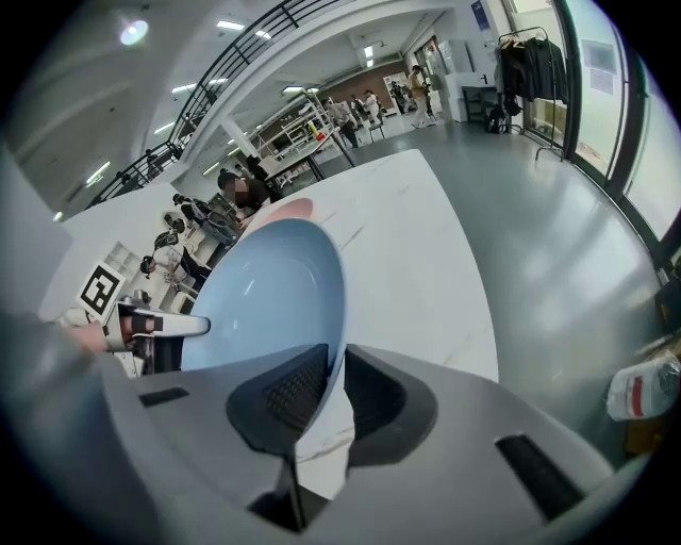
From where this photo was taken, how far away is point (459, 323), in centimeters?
14
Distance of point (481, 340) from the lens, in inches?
5
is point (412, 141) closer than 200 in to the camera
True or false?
true
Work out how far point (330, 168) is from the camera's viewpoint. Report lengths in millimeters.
3079
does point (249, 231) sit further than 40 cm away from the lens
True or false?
true
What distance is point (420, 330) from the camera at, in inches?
6
